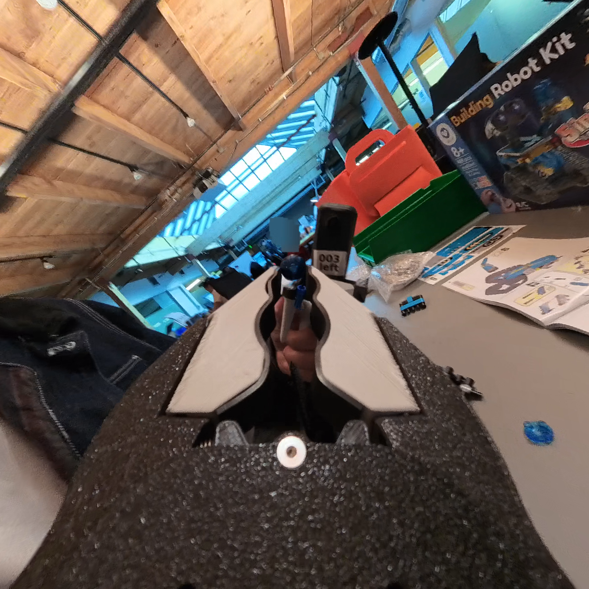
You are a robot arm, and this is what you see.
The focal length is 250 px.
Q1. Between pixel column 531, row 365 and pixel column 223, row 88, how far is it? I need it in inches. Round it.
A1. 202

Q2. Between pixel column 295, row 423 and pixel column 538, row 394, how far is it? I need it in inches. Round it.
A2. 9

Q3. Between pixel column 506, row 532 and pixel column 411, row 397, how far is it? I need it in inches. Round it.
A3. 1

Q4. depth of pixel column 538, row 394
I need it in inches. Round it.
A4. 8

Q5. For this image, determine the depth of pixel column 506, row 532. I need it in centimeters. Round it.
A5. 4

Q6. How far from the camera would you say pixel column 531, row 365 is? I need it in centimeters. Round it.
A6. 21

